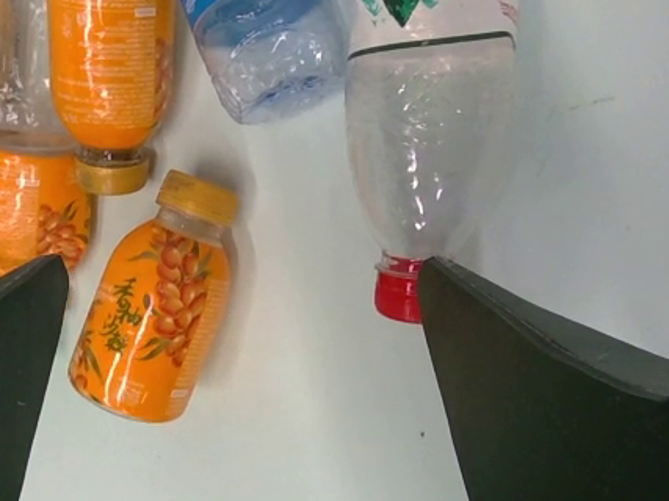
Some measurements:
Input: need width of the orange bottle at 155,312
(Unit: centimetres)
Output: 6.0
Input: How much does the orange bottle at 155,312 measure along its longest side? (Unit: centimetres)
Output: 11.4
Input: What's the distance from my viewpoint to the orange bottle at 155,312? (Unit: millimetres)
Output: 282
